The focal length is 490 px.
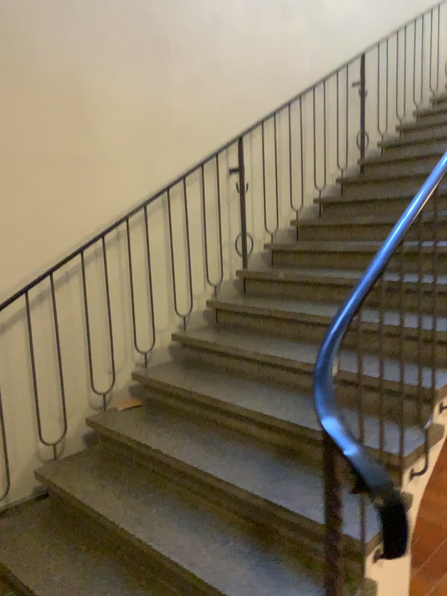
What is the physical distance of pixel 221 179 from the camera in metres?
3.48

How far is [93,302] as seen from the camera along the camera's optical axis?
2850 millimetres

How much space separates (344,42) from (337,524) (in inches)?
171

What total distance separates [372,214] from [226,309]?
1255 mm

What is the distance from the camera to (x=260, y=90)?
368 cm

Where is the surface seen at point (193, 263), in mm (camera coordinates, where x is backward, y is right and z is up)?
(-3375, -200, 194)

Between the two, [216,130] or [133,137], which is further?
[216,130]

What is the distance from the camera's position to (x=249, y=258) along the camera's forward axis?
365 cm

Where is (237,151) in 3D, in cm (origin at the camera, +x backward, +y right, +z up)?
(-357, 11, 101)

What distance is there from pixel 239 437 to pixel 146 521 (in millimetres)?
547

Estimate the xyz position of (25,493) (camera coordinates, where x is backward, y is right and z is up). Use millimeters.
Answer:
(-2449, -976, -1002)

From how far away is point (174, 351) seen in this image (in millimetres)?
3105

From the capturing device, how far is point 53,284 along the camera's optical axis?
8.76ft

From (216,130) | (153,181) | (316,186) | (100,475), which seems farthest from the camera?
(316,186)

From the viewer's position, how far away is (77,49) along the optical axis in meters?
2.66

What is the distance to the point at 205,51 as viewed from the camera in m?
3.28

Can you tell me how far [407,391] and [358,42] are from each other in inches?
142

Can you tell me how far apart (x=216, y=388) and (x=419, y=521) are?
50.7 inches

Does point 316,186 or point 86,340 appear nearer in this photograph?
point 86,340

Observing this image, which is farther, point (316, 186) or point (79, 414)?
point (316, 186)

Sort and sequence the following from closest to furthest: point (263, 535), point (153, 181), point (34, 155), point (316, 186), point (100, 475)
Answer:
point (263, 535) < point (100, 475) < point (34, 155) < point (153, 181) < point (316, 186)

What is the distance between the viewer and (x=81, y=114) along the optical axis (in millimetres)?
2713

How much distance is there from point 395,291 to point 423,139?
2.23 metres
